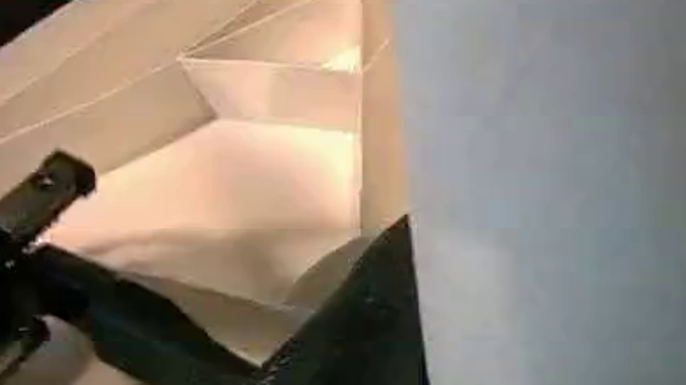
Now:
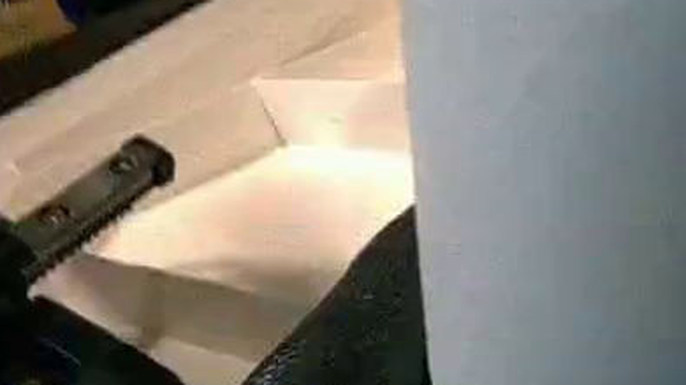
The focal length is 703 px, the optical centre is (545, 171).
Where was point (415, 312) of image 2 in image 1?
on the gripper
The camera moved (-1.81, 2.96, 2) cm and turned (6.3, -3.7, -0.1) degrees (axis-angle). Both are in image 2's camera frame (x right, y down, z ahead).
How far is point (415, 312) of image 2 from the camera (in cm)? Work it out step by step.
Match in image 1: it moves with the camera, so can't triangulate
Depth by eye ≈ 7.5 cm
